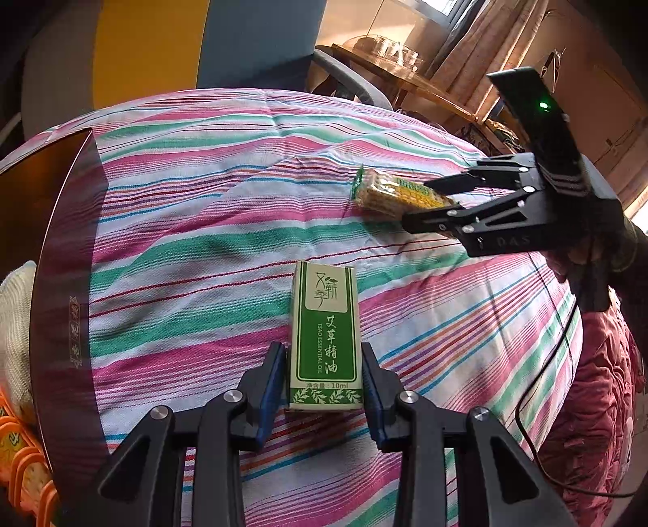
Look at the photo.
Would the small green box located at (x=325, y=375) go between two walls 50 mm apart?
yes
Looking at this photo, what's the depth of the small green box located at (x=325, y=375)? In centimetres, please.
The camera is 10.0 cm from the small green box located at (x=325, y=375).
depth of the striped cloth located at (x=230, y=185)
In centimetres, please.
Looks like 16.7 cm.
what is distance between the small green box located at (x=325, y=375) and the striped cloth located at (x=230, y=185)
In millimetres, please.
I get 147 mm.
